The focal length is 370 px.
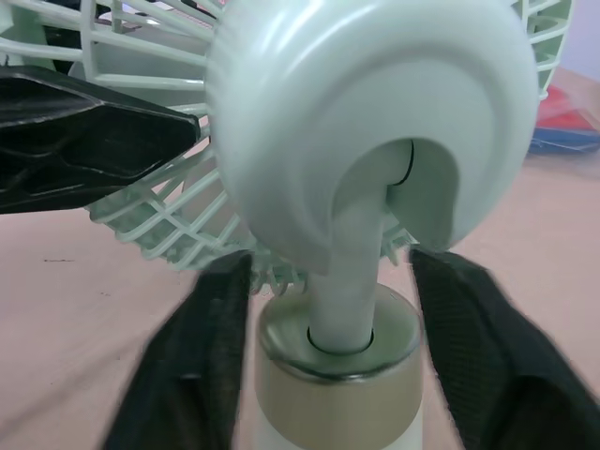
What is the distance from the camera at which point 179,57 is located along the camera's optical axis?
81 millimetres

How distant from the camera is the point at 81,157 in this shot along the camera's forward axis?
73mm

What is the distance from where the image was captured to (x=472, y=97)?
0.058m

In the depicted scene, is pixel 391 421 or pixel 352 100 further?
pixel 391 421

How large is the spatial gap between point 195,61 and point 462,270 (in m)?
0.074

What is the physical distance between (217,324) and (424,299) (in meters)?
0.056

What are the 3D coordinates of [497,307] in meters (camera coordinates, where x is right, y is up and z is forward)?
(0.036, -0.015, 0.067)

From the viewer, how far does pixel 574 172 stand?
0.336 m

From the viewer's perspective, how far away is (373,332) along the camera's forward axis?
0.394 feet

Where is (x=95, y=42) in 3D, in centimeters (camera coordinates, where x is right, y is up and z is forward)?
(-4.3, 3.9, 7.7)

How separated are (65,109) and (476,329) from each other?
86 mm

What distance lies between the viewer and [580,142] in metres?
0.335

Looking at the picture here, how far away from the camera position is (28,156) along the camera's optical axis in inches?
2.71

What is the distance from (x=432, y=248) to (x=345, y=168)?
3.6cm

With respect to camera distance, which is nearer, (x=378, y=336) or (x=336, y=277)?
(x=336, y=277)

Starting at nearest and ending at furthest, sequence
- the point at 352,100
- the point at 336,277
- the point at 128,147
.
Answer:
the point at 352,100
the point at 128,147
the point at 336,277

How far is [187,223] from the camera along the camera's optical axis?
9.7cm

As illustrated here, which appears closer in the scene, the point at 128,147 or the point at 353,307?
the point at 128,147

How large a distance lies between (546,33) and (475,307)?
6.9 cm

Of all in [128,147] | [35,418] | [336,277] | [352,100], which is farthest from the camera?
[35,418]

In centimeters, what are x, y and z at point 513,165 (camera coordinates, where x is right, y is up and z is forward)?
(4.0, 1.1, 6.9)

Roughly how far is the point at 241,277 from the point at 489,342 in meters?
0.056

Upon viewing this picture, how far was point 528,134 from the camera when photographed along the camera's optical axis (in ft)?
0.216
